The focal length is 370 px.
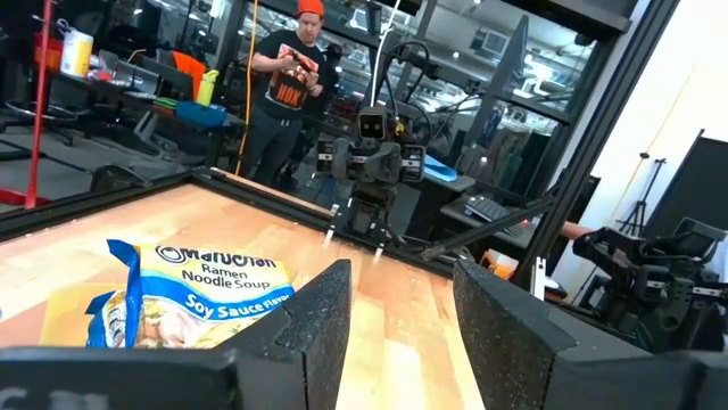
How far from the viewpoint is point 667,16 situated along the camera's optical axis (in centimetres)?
66.0

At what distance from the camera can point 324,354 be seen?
70 millimetres

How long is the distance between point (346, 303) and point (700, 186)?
3.347 meters

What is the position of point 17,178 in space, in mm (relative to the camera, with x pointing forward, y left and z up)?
(2357, 2261, 199)

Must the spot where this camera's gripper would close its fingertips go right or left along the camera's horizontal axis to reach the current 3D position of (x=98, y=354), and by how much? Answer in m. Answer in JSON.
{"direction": "left", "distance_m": 0.036}

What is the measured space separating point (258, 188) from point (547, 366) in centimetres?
83.7

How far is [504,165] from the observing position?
3569mm

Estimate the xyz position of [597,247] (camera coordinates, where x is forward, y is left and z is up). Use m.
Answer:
(0.932, -0.588, -0.099)

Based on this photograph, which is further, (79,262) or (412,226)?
(412,226)

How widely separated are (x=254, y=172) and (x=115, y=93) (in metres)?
0.909

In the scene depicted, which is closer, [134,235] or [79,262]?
[79,262]

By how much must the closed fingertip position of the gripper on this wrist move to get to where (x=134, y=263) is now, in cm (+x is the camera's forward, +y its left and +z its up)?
(13.0, 16.3, -1.7)

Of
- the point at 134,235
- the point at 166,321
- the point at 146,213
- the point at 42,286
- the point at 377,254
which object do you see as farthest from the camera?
the point at 377,254

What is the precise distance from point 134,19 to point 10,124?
4.236ft

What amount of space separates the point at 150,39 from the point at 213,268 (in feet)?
12.774

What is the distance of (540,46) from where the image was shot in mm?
3304

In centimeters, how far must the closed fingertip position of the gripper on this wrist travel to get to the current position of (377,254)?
66.5

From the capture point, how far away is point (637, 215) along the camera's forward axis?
285.5 cm

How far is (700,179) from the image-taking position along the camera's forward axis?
2518 mm

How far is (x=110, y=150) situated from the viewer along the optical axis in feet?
11.256

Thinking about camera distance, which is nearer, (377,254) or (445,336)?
(445,336)

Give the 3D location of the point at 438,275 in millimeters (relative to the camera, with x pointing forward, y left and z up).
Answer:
(787, -152, -141)

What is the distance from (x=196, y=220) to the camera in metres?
0.618

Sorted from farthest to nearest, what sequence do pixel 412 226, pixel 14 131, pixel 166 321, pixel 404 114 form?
pixel 14 131
pixel 412 226
pixel 404 114
pixel 166 321

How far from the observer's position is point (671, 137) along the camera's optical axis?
2683mm

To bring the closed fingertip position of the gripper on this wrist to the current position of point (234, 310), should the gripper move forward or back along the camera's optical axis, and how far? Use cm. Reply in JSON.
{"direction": "forward", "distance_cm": 15.0}

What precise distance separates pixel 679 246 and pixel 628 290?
0.162 meters
